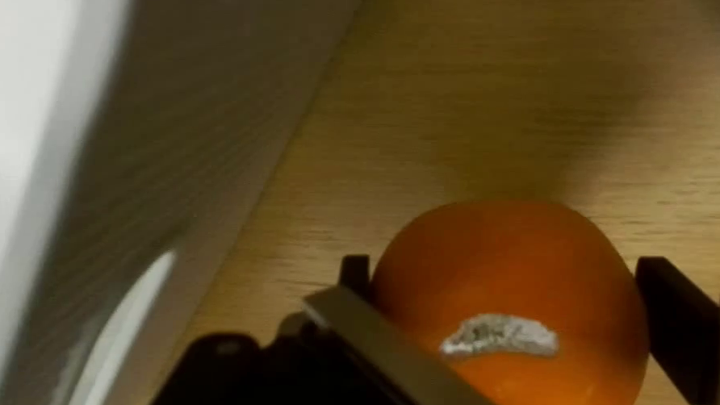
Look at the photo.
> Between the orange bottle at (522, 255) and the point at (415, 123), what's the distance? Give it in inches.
3.9 inches.
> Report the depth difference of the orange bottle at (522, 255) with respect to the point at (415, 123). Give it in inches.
-3.5 inches.
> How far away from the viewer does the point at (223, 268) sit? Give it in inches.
10.7 inches.
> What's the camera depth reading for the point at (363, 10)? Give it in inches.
8.2 inches.
